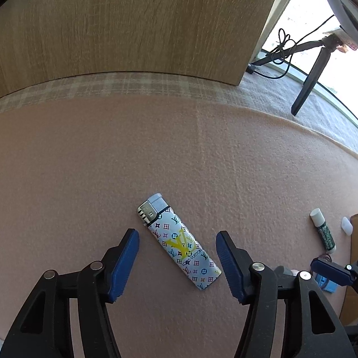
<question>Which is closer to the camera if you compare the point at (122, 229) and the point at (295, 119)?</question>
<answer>point at (122, 229)</answer>
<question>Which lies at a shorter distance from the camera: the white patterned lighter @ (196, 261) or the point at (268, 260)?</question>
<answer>white patterned lighter @ (196, 261)</answer>
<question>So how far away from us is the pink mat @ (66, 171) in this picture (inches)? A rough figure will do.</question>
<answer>5</answer>
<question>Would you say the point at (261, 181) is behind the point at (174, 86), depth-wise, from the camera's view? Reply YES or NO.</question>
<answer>NO</answer>
